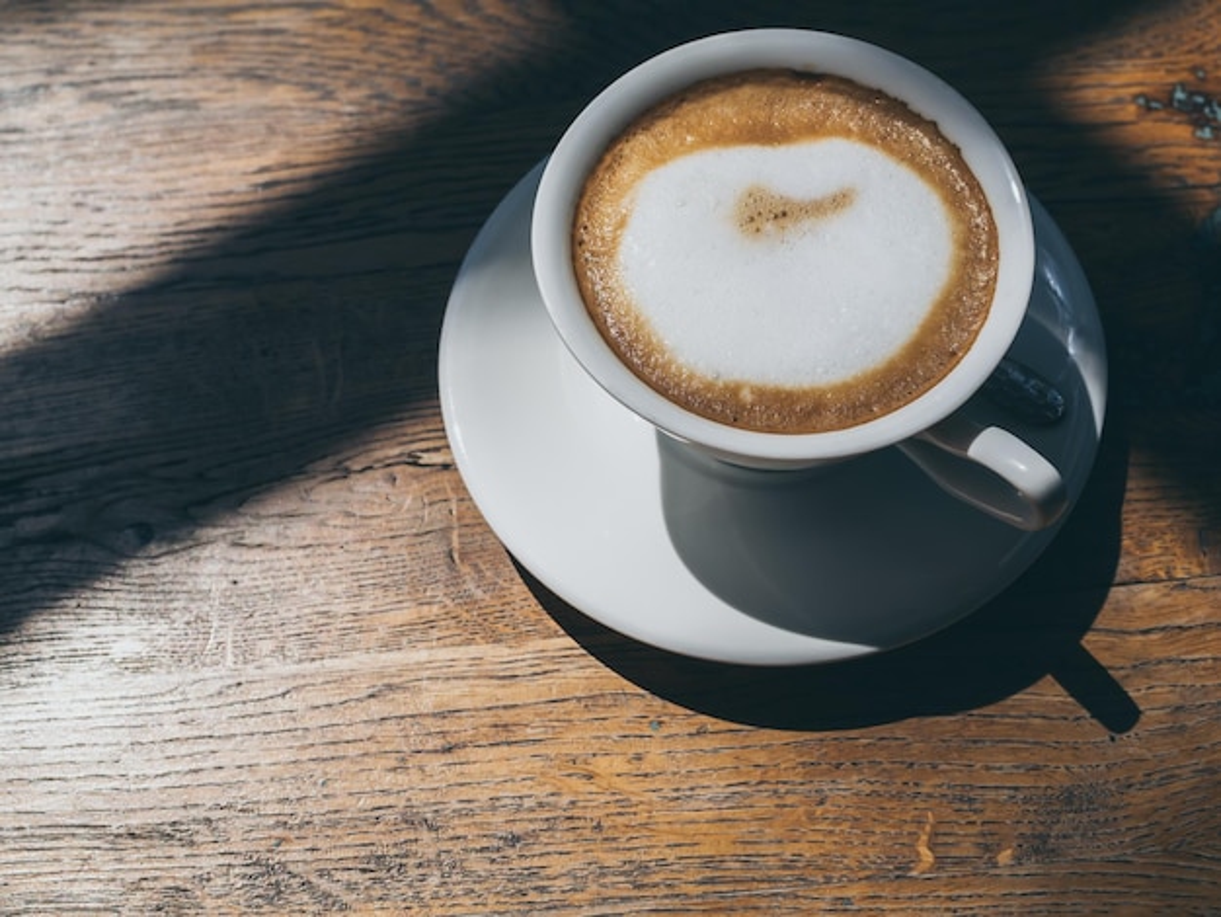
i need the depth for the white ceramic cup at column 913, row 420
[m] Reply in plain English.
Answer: The white ceramic cup at column 913, row 420 is at a depth of 0.344 m.
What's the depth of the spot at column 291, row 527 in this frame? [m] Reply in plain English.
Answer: The spot at column 291, row 527 lies at roughly 0.424 m from the camera.
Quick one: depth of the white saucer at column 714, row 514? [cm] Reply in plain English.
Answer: Along the camera's viewing axis, the white saucer at column 714, row 514 is 39.6 cm out.
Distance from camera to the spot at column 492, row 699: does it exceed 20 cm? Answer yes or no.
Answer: Yes.
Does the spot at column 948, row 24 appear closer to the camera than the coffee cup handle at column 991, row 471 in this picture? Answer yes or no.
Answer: No.
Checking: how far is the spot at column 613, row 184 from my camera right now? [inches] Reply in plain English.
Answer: From the lens, the spot at column 613, row 184 is about 14.8 in away.
